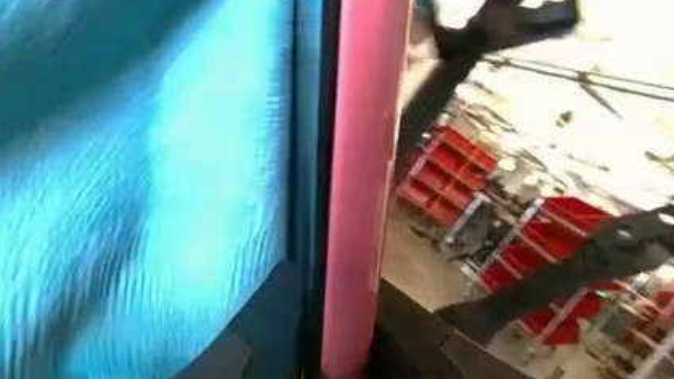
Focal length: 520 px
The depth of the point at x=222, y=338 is 7.0 cm.
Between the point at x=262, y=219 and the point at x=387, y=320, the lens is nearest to the point at x=387, y=320.
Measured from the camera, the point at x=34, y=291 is 11.1 cm away.
